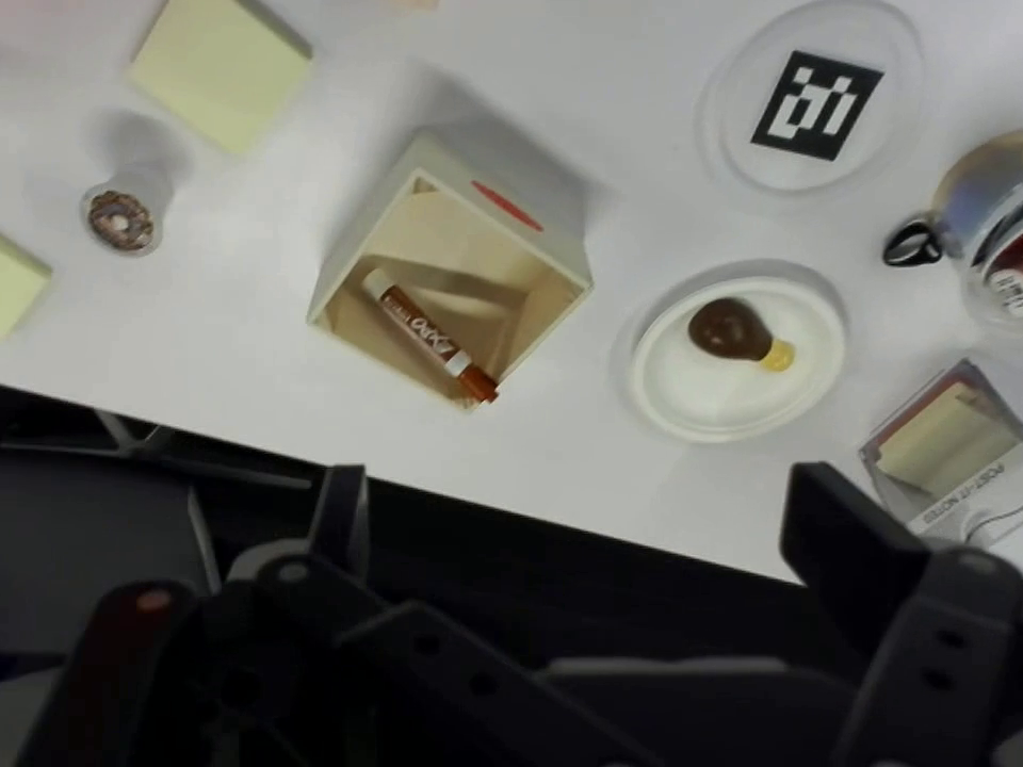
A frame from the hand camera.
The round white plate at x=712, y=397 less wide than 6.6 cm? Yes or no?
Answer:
No.
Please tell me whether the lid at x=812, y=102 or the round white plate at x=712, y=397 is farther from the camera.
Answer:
The round white plate.
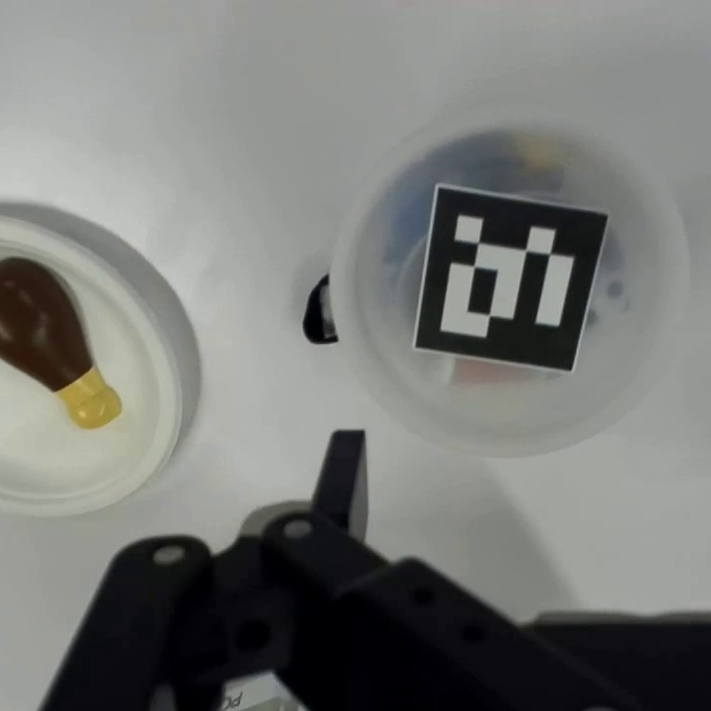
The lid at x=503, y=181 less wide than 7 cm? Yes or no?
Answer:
No.
